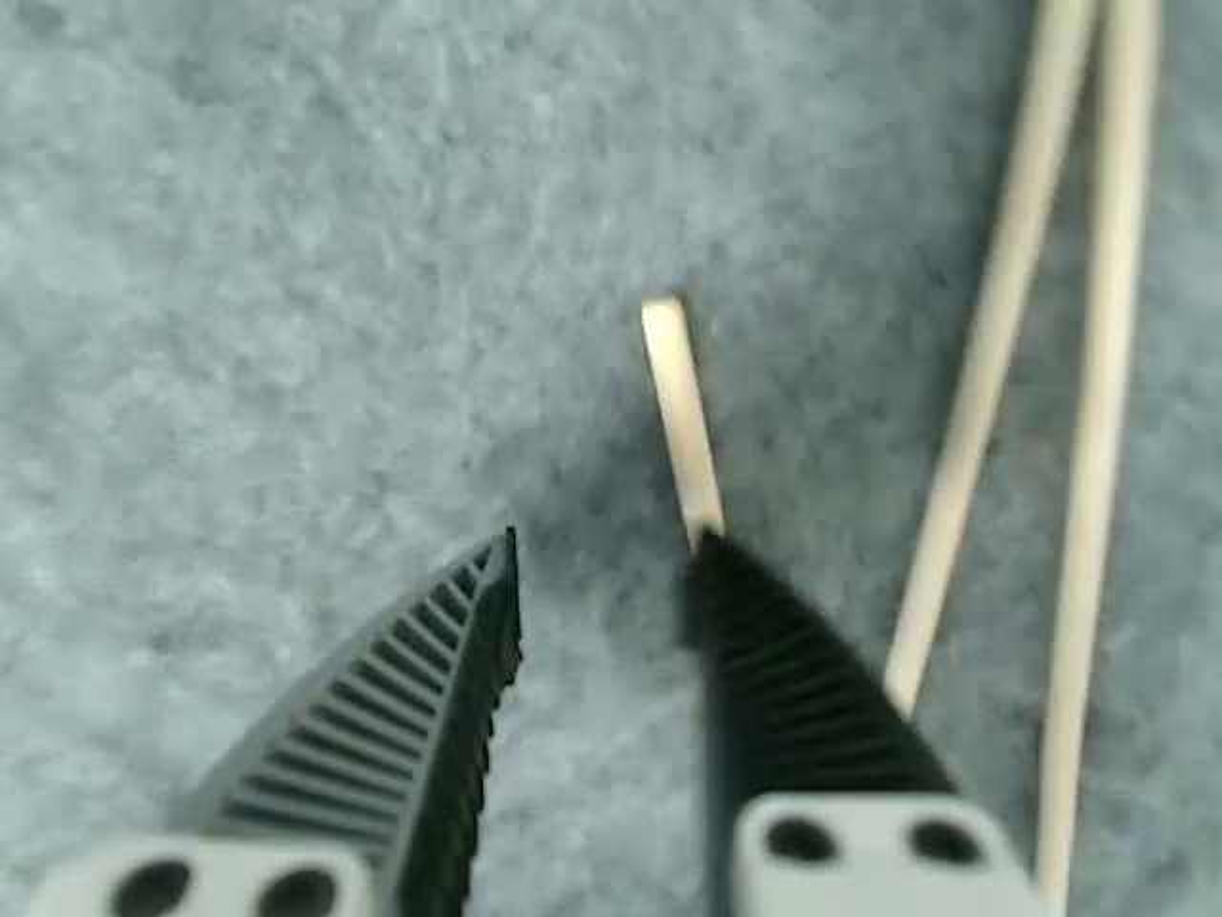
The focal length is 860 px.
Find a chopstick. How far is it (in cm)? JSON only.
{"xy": [667, 409], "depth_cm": 12.5}
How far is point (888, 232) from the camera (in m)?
0.122
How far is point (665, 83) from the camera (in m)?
0.113
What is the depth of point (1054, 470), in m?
0.137
